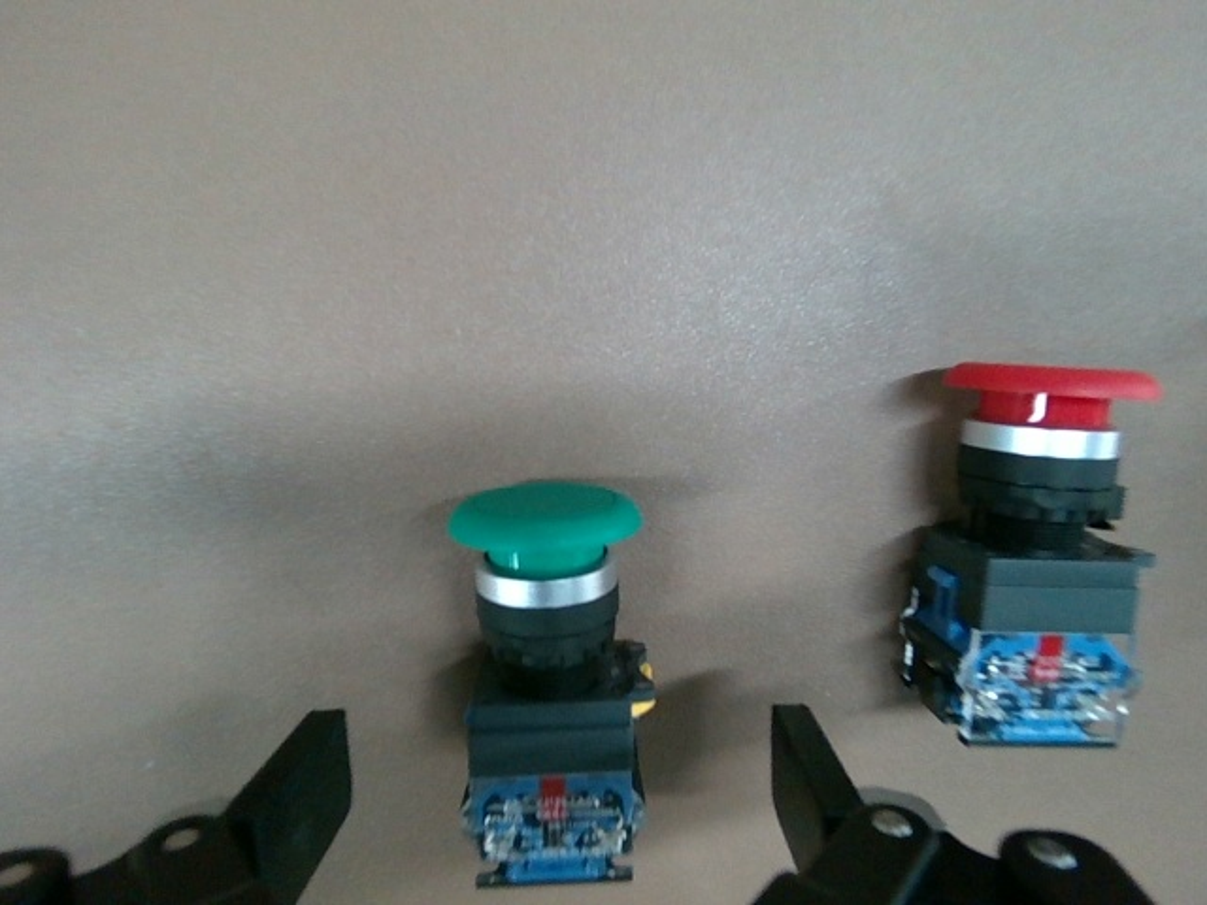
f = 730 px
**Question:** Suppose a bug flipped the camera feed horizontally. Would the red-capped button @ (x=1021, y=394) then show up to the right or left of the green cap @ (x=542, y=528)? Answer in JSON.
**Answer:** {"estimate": "left"}

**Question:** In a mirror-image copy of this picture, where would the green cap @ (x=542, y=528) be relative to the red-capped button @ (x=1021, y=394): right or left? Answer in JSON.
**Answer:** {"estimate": "right"}

